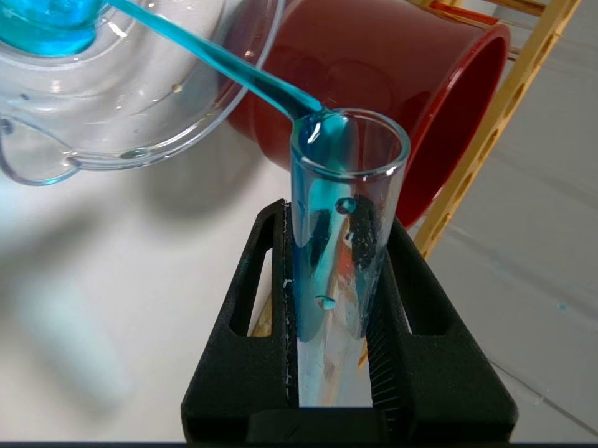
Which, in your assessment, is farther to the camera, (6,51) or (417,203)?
(417,203)

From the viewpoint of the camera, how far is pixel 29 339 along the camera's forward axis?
15.4 cm

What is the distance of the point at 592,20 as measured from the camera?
0.393 m

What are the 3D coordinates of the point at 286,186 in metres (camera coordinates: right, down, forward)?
(-0.008, -0.024, 0.263)

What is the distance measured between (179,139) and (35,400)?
0.467 ft

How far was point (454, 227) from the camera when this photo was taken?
0.465 m

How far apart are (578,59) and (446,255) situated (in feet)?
0.766

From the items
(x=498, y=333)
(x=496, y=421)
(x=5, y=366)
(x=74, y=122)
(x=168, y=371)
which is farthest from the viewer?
(x=498, y=333)

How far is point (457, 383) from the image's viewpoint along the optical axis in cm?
10.6

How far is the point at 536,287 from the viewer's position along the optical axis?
1.403 feet

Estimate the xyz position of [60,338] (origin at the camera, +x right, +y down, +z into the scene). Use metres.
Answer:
(-0.101, 0.048, 0.167)

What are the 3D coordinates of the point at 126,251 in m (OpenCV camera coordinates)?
(-0.075, 0.012, 0.174)

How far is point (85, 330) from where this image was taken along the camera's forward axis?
0.176m

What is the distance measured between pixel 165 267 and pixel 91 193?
0.067m

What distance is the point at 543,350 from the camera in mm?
427

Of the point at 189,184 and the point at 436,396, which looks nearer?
the point at 436,396

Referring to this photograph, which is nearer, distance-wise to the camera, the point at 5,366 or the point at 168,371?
the point at 5,366

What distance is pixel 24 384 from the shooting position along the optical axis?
162 mm

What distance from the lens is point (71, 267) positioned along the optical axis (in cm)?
15.4

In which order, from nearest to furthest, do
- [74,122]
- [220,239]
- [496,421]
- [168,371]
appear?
[496,421] → [74,122] → [220,239] → [168,371]

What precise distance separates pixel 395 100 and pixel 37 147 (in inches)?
3.71

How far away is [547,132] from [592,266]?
0.460 ft

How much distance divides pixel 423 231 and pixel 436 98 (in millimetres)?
159
